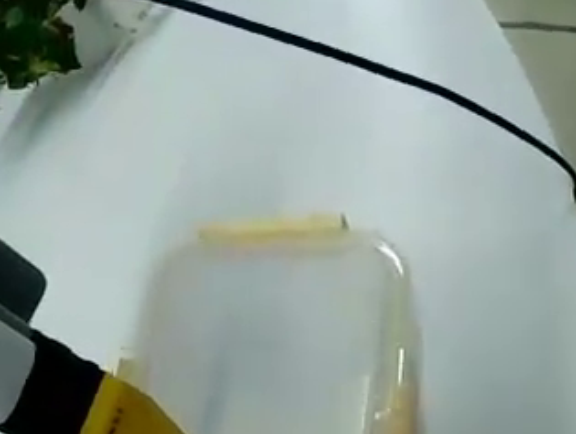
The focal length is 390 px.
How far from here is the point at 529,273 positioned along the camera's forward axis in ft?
0.582

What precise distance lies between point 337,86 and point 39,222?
0.339m

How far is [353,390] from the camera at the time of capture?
0.581 ft

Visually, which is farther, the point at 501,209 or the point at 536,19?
the point at 536,19

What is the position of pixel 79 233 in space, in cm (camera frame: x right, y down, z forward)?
(-19.5, 0.7, 32.6)

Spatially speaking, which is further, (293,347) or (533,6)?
(533,6)

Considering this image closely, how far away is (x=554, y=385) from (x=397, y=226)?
0.408ft

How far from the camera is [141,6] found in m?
0.512

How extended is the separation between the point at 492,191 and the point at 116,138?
360 millimetres

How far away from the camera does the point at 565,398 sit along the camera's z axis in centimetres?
13.7

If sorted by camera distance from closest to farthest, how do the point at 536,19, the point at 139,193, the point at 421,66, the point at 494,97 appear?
the point at 494,97
the point at 421,66
the point at 139,193
the point at 536,19

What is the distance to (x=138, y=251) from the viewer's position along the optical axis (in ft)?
0.923

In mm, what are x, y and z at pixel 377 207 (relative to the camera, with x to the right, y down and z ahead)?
(53, -6, 229)

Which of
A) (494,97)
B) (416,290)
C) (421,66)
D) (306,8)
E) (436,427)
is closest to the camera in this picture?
(436,427)

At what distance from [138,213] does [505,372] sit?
28.5cm

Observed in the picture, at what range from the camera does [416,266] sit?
20.2cm

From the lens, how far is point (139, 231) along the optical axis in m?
0.292

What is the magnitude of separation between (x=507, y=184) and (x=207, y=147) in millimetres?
227

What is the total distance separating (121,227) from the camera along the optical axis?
0.304 m

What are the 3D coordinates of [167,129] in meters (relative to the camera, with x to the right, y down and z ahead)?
(-0.114, -0.087, 0.354)

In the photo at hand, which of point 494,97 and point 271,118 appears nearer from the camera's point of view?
point 494,97

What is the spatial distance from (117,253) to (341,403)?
0.210 meters

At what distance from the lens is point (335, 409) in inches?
6.89
